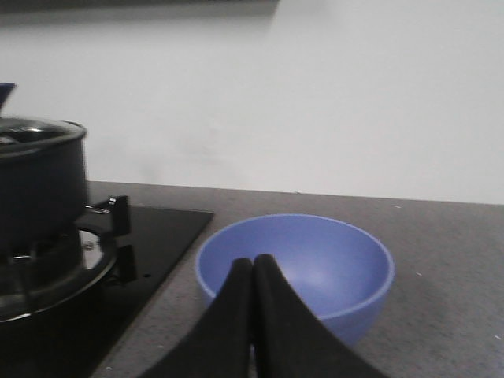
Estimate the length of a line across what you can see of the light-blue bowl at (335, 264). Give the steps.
Physical span ≈ 14.7 cm
Opposite edges: (205, 242), (385, 294)
Span in the image = √((385 − 205)² + (294 − 242)²) = 187 px
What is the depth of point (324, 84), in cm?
56.3
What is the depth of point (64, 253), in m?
0.376
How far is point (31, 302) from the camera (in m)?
0.338
